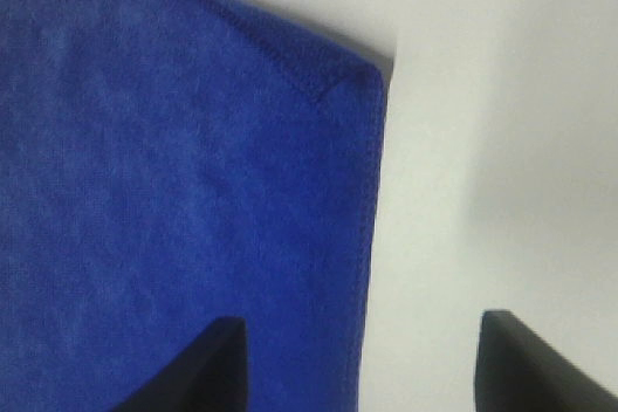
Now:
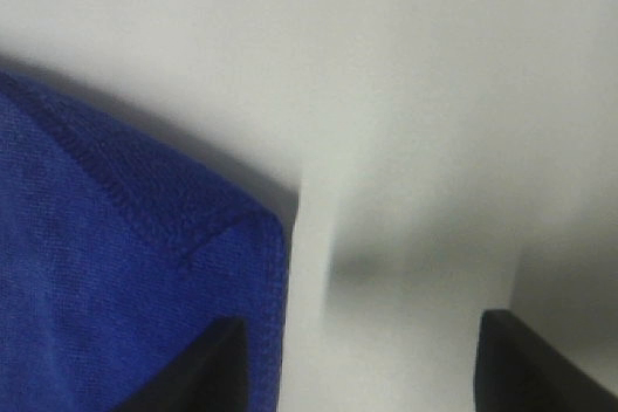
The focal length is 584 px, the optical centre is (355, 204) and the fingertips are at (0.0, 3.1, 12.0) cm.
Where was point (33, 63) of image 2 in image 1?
out of view
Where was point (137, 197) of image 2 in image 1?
[286, 53]
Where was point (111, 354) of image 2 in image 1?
[242, 198]
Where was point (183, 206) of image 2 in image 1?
[319, 58]
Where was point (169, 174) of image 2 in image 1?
[306, 38]
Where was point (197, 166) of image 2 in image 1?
[317, 35]
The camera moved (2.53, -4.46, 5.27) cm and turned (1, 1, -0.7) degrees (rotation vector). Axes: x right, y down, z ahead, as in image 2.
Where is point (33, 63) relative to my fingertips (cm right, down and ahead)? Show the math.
In image 1: out of view, so can't triangulate
Estimated depth ≈ 18.1 cm
Right of the camera = (x - centre x) · depth / focal length = (33 - 355) · 18.1 / 584 = -10.0 cm
Down from the camera = (y - centre y) · depth / focal length = (63 - 204) · 18.1 / 584 = -4.4 cm
Offset = (right, down, depth) - fingertips = (-10.0, -4.4, 18.1) - (0.0, 3.1, 12.0) = (-10.0, -7.5, 6.1) cm
Between the fingers? no
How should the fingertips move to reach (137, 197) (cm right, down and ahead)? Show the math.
In image 1: (286, 53)
Lens distortion: small
With the camera's turn undone = (286, 53) rotated by (-1, -1, 0.7) degrees = (278, 63)
Disparity in x = 278 - 137 = 141 px
Pixels from centre = 278 - 355 = -77 px
Depth = (focal length · move right - pixels from centre · move ahead) / disparity = (584 · 2.53 - (-77) · 5.27) / 141 = (1477.52 - (-405.79)) / 141 = 1883.31 / 141 = 13.4 cm
Right of the camera = (x - centre x) · depth / focal length = (137 - 355) · 13.4 / 584 = -5.0 cm
Down from the camera = (y - centre y) · depth / focal length = (197 - 204) · 13.4 / 584 = -0.2 cm
Offset = (right, down, depth) - fingertips = (-5.0, -0.2, 13.4) - (0.0, 3.1, 12.0) = (-5.0, -3.3, 1.4) cm
Between the fingers? no
